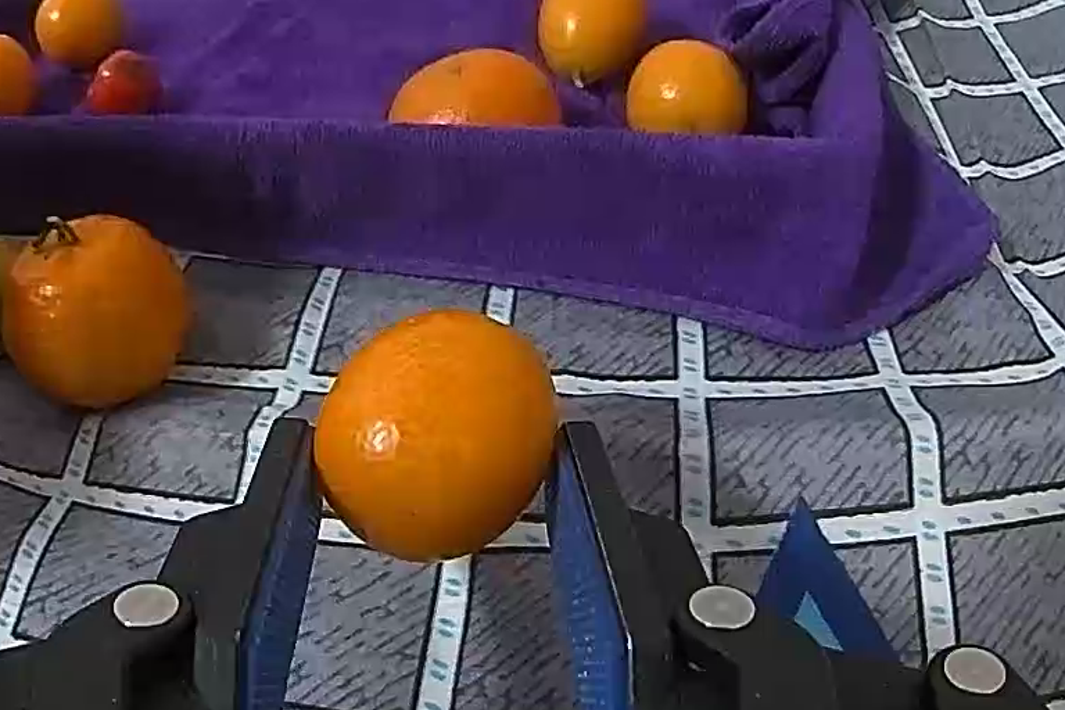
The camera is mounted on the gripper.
Operator: Using the small orange at pixel [436, 426] as the anchor, which vertical direction in the image is the small red fruit at pixel [128, 89]? Answer up or down.
Robot: up
Operator: depth relative to the camera, the small orange at pixel [436, 426] vs the small red fruit at pixel [128, 89]: farther or closer?
Robot: closer
Operator: In camera depth, does carrying the oval orange fruit at pixel [483, 82] to the small orange at pixel [436, 426] take it farther from the lens or closer to the lens?
Robot: closer
Operator: Which way across the photo must the small red fruit at pixel [128, 89] be dragged so that it reaches the small orange at pixel [436, 426]? Answer right or left.
Robot: right
Operator: Horizontal direction for moving the small red fruit at pixel [128, 89] to the oval orange fruit at pixel [483, 82]? (left/right)
Robot: right
Operator: With the gripper camera view in mind, would the small orange at pixel [436, 426] be wider than 10 millimetres? Write 1 for yes and 0 for no.
Robot: 1
Operator: Which vertical direction in the frame gets the oval orange fruit at pixel [483, 82] over to the small orange at pixel [436, 426]?
Robot: down
